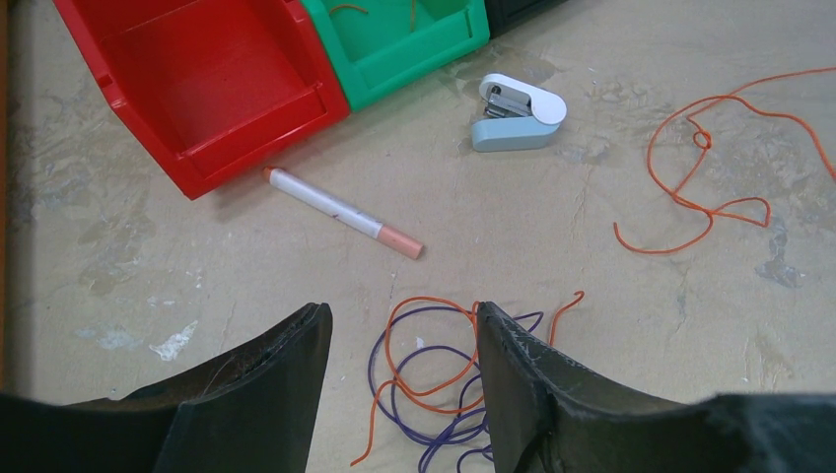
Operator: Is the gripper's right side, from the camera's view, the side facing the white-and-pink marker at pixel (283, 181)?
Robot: No.
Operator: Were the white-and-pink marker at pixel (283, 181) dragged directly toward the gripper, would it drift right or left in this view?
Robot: Right.
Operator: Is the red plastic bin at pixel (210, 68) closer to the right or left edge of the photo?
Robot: Left.
